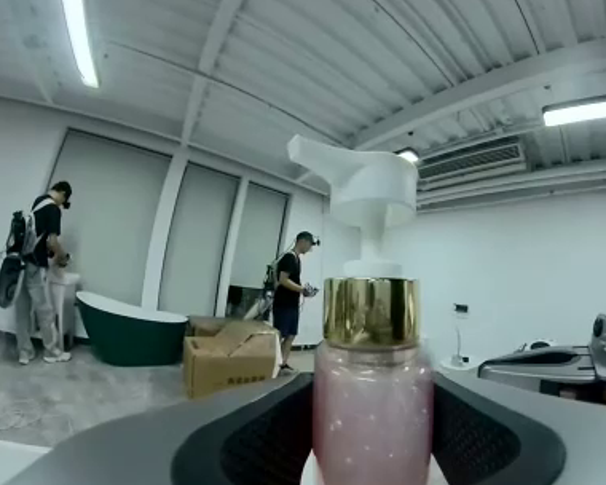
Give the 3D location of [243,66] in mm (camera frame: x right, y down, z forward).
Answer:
(-614, -1580, 1985)

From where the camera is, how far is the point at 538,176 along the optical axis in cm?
172.6

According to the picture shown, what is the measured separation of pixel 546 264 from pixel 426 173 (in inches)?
72.37

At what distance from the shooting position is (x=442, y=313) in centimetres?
288.3

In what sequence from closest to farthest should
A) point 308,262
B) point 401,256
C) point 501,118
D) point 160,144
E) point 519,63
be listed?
1. point 519,63
2. point 501,118
3. point 160,144
4. point 401,256
5. point 308,262

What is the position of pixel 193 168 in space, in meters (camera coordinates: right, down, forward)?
(-1.621, -1.069, 3.501)

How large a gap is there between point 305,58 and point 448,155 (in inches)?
72.88

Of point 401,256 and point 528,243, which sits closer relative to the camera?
point 528,243

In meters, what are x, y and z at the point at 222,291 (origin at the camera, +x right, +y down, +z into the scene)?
(-1.181, 0.690, 3.530)

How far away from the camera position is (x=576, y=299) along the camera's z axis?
1.463 meters

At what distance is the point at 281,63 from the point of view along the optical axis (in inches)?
74.07

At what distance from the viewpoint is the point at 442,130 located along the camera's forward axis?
214.6cm

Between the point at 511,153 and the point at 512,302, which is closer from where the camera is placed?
the point at 511,153

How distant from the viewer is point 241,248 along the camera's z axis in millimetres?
3760

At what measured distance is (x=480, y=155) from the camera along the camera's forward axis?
2.039m

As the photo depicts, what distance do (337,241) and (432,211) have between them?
183.7 cm

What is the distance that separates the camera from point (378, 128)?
7.633 ft

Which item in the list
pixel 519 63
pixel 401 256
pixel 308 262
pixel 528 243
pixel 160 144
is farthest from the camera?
pixel 308 262

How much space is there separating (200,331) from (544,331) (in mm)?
3871

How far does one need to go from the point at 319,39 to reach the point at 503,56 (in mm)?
1384

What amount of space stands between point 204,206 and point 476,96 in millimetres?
3530

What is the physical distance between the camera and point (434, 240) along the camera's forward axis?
3.197 meters
